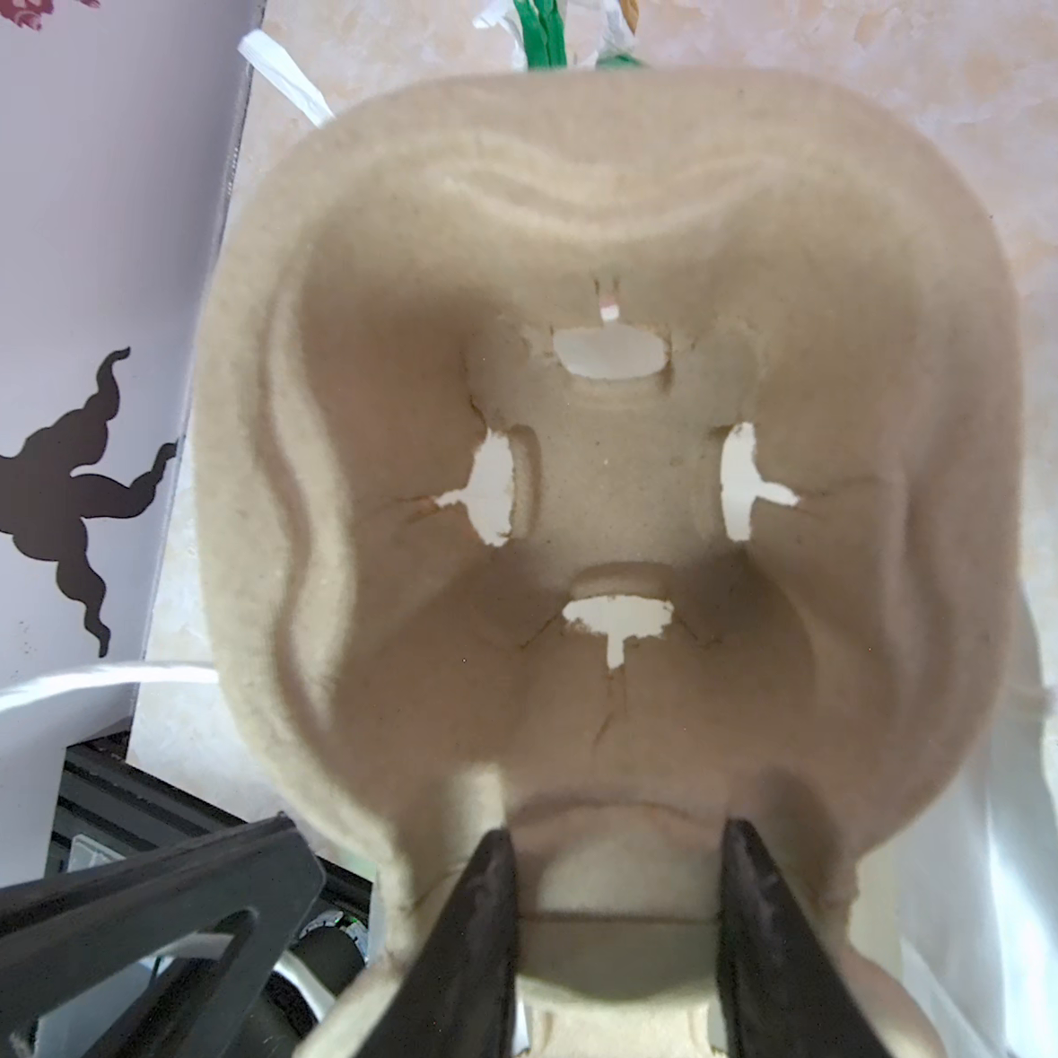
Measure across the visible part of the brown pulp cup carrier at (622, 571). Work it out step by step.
Actual size ≈ 10.6 cm
Edges: (202, 571), (1016, 572)
Size in pixels = √((1016 - 202)² + (572 - 571)²) = 814 px
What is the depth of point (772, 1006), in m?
0.064
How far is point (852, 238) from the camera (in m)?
0.078
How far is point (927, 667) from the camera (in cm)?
8.3
